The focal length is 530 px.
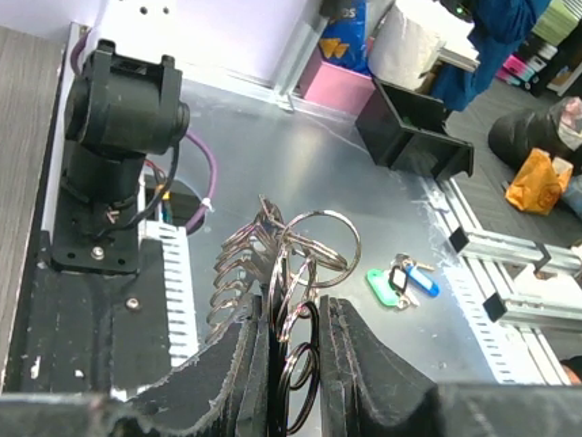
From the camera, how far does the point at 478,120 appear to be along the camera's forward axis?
11.707 ft

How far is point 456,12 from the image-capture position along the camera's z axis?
1305 mm

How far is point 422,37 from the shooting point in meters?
0.77

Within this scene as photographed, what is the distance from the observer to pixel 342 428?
0.07 m

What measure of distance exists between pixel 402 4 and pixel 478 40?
738 millimetres

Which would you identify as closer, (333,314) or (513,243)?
(333,314)

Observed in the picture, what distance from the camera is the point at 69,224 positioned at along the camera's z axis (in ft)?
1.51

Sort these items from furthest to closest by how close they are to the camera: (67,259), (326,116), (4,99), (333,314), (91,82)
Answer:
(326,116) > (4,99) > (67,259) > (91,82) > (333,314)

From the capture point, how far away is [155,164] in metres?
0.57

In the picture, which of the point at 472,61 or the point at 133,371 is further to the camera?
the point at 472,61

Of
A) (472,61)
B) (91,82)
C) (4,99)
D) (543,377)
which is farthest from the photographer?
(472,61)

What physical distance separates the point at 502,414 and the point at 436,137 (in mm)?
760

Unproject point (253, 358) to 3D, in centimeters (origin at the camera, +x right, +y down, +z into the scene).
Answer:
(-0.7, 2.6, 9.6)

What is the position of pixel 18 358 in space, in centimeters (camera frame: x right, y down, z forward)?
(-19.0, 9.8, 37.0)

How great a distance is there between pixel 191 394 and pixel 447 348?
1.753 feet

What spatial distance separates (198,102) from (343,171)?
213mm

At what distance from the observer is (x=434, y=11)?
801 millimetres

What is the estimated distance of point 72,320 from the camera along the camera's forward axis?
40.8 centimetres

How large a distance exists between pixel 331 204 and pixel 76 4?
1.297 feet

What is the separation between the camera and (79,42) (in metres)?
0.67

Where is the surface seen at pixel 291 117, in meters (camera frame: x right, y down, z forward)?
(0.001, -0.145, 0.776)

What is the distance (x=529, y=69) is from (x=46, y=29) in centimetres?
436.8

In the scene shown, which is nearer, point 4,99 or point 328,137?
point 4,99
